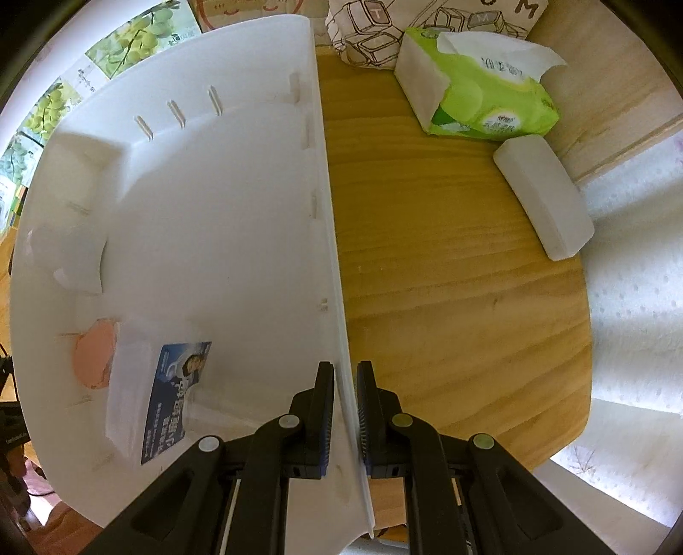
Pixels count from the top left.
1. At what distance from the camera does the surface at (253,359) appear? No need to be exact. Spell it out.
sixteen centimetres
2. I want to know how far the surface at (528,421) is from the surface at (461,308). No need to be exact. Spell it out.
fourteen centimetres
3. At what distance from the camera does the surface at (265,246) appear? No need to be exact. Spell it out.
seventeen centimetres
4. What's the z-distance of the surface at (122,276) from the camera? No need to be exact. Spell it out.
sixteen centimetres
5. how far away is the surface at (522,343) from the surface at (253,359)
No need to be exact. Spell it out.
twenty-two centimetres
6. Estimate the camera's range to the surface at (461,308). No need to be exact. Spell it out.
nineteen centimetres
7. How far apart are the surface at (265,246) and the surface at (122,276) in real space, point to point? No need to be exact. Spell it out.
fourteen centimetres
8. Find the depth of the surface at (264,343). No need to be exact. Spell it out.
seventeen centimetres
